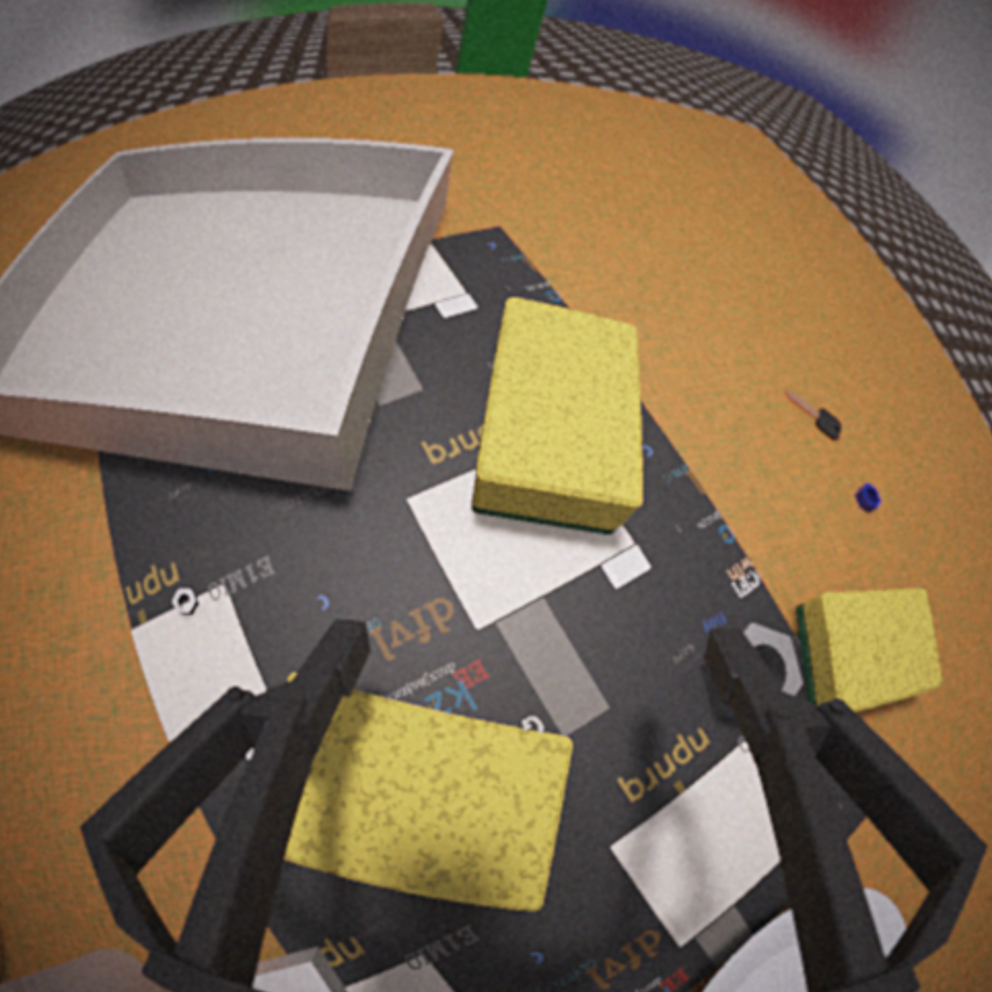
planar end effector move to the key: Right: 0.18 meters, up: 0.03 meters.
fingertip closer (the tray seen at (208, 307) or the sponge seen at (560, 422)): The sponge.
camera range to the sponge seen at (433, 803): 0.14 meters.
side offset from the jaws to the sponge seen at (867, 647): Right: 0.16 meters.
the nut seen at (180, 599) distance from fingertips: 0.15 meters.
